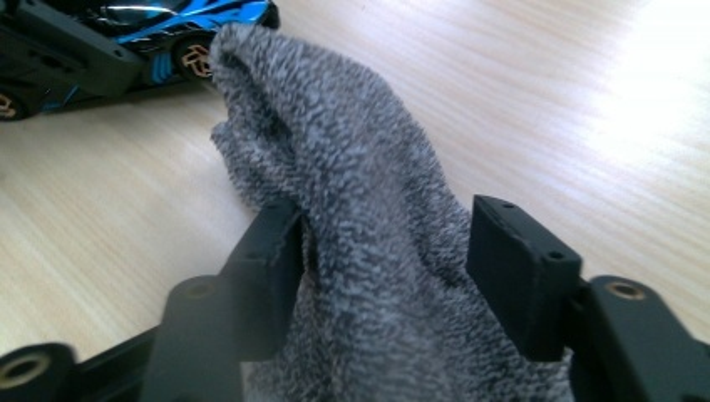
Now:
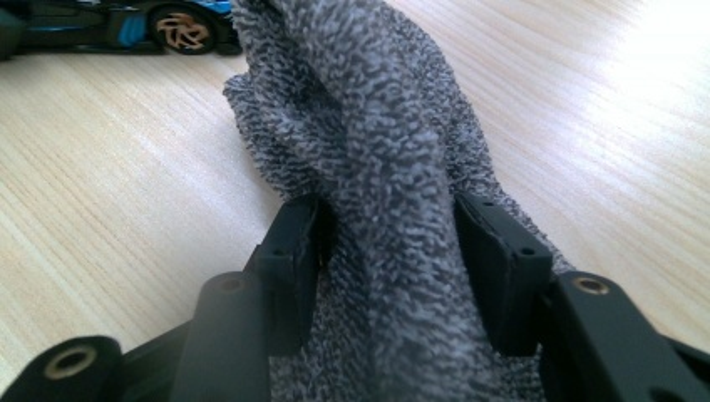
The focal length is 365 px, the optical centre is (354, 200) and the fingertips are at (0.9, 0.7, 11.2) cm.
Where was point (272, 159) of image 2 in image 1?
[249, 185]
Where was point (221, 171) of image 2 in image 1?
[214, 202]
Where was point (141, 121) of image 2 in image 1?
[146, 164]
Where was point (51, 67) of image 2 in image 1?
[75, 124]
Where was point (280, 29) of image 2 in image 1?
[249, 78]
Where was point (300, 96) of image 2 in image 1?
[269, 130]
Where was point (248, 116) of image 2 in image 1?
[230, 153]
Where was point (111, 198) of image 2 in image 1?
[122, 231]
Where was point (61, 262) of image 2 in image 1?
[81, 285]
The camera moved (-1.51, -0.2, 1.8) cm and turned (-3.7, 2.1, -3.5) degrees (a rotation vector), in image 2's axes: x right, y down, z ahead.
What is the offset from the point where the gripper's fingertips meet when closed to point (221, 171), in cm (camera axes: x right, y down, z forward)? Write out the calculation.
Match in image 1: (214, 202)
Lens distortion: small
Without the rotation = (214, 202) rotated by (3.7, -2.1, 3.5) degrees = (199, 169)
Parallax in x = 199 - 221 = -22 px
Pixels from centre = 199 - 354 = -155 px
Depth = (focal length × move right - pixels from centre × move ahead) / parallax = (365 × (-1.51) - (-155) × 1.8) / (-22) = (-551.15 - (-279)) / (-22) = -272.15 / (-22) = 12.4 cm
Right of the camera = (x - centre x) × depth / focal length = (221 - 354) × 12.4 / 365 = -4.5 cm
Down from the camera = (y - centre y) × depth / focal length = (171 - 200) × 12.4 / 365 = -1.0 cm
Offset = (right, down, depth) - fingertips = (-4.5, -1.0, 12.4) - (0.9, 0.7, 11.2) = (-5.4, -1.7, 1.2) cm
Between the fingers? no
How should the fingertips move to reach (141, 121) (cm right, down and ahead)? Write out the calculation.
Match in image 1: (146, 164)
Lens distortion: small
Without the rotation = (146, 164) rotated by (3.7, -2.1, 3.5) degrees = (129, 125)
Parallax in x = 129 - 141 = -12 px
Pixels from centre = 129 - 354 = -225 px
Depth = (focal length × move right - pixels from centre × move ahead) / parallax = (365 × (-1.51) - (-225) × 1.8) / (-12) = (-551.15 - (-405)) / (-12) = -146.15 / (-12) = 12.2 cm
Right of the camera = (x - centre x) × depth / focal length = (141 - 354) × 12.2 / 365 = -7.1 cm
Down from the camera = (y - centre y) × depth / focal length = (121 - 200) × 12.2 / 365 = -2.6 cm
Offset = (right, down, depth) - fingertips = (-7.1, -2.6, 12.2) - (0.9, 0.7, 11.2) = (-8.0, -3.3, 1.0) cm
Between the fingers? no
